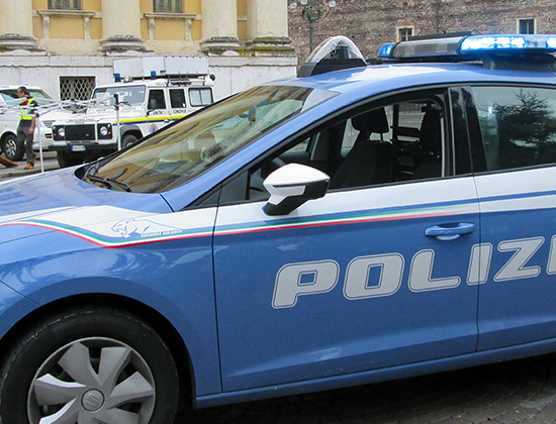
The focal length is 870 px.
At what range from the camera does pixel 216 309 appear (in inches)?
139

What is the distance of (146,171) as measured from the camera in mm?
4163

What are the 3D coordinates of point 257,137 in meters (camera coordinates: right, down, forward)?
(-0.09, -0.33, 3.84)

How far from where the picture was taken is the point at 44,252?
3366 mm

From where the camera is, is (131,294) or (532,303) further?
(532,303)

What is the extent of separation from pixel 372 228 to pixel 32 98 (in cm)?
1937

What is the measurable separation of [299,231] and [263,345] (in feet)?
1.63

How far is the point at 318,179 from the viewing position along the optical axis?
3492mm

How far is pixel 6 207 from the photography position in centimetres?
385

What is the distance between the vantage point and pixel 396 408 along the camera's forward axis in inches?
166

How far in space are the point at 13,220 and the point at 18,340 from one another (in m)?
0.52

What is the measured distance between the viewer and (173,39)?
2861 cm

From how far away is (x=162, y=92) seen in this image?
19541mm

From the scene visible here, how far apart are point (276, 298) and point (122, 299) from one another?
623 mm

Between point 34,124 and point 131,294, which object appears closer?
point 131,294

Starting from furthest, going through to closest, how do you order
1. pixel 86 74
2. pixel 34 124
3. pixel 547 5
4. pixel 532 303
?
pixel 547 5 > pixel 86 74 > pixel 34 124 > pixel 532 303

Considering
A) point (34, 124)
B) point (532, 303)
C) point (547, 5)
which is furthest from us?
point (547, 5)

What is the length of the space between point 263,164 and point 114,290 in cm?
84

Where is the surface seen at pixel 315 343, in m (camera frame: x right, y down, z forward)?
(0.16, 0.56, 3.71)

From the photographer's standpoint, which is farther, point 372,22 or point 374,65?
point 372,22

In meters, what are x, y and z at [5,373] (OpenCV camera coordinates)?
(-1.03, 0.61, 3.31)

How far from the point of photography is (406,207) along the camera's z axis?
3834mm

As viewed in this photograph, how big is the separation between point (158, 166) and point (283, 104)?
669 mm
